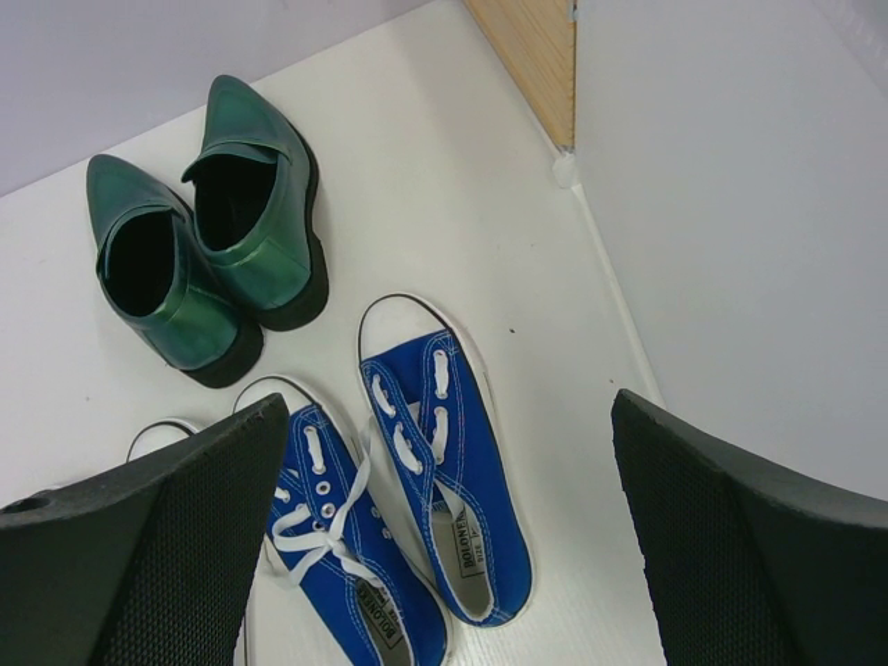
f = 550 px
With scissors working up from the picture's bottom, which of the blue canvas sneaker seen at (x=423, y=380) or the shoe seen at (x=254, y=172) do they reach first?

The blue canvas sneaker.

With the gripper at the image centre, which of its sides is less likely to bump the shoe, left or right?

Right.

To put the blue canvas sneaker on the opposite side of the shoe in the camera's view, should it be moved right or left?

Left.

